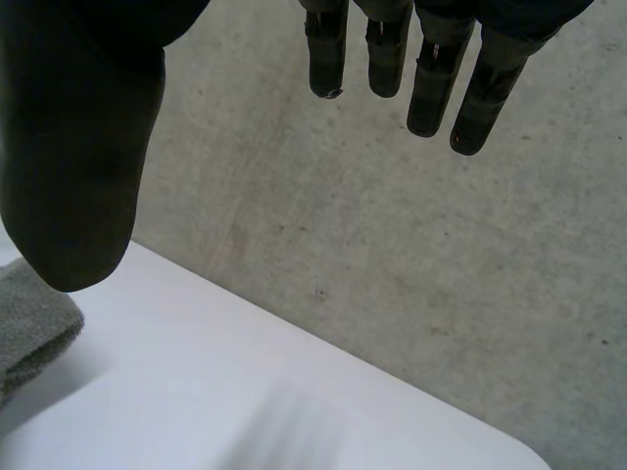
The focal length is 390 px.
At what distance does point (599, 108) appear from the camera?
0.556 meters

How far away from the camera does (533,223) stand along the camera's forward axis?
0.596 m

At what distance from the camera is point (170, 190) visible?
734 mm

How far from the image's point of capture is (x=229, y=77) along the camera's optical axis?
2.231ft

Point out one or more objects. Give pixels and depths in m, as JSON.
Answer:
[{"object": "towel", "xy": [29, 328], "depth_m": 0.294}]

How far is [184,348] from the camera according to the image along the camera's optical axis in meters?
0.515

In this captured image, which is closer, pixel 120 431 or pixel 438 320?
pixel 120 431

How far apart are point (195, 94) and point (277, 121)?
16.6cm

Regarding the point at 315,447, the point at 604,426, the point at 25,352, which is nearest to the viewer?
the point at 25,352

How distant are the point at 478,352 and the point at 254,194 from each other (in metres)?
0.469

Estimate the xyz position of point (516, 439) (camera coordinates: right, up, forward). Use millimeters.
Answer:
(344, -345, 635)

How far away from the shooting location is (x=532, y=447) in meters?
0.632

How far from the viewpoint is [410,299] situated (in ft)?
2.142

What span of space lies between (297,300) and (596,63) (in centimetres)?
58.8

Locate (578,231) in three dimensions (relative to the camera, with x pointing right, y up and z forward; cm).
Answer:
(40.9, 0.0, 58.2)

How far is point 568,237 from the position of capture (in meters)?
0.587

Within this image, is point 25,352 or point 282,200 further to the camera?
point 282,200

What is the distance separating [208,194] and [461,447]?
0.581 metres
